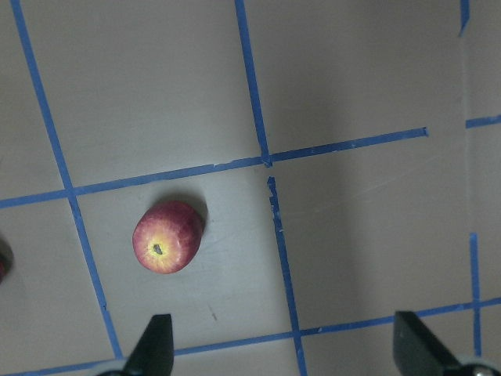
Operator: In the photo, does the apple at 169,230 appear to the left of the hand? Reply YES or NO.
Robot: YES
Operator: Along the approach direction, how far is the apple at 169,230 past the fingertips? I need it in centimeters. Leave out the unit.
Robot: 22.3
